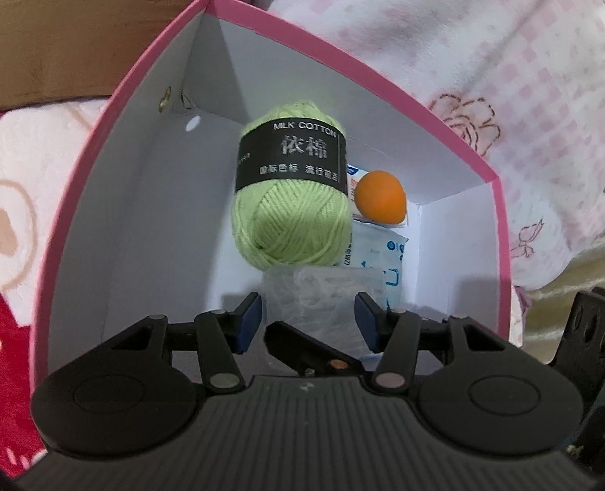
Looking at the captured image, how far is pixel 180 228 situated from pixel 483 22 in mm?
269

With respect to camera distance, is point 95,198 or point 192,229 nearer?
point 95,198

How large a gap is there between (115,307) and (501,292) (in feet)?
0.965

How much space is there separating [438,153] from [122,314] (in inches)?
10.58

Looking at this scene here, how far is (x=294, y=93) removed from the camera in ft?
0.586

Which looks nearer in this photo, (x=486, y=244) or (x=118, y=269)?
(x=118, y=269)

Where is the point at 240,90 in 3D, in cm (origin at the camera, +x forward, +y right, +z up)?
(18.1, -4.6, 10.3)

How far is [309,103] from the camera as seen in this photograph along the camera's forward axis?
176 mm

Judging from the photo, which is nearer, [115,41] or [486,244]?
[115,41]

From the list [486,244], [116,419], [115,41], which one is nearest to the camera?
[116,419]

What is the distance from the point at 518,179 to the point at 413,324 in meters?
0.275

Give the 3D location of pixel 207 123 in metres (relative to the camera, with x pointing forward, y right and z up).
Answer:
(0.207, -0.078, 0.089)

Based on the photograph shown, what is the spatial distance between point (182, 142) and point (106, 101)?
78mm

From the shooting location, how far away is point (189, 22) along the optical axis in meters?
0.106

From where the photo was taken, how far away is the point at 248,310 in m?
0.120

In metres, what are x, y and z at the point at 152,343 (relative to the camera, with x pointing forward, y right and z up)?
(0.072, -0.046, -0.033)

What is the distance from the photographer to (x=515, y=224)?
282 mm

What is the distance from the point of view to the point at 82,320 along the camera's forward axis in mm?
95

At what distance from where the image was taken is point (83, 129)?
152mm

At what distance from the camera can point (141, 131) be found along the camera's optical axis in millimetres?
130

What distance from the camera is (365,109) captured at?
0.184 metres

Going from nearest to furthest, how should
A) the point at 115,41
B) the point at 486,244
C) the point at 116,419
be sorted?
the point at 116,419
the point at 115,41
the point at 486,244

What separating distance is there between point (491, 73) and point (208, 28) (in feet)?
0.708
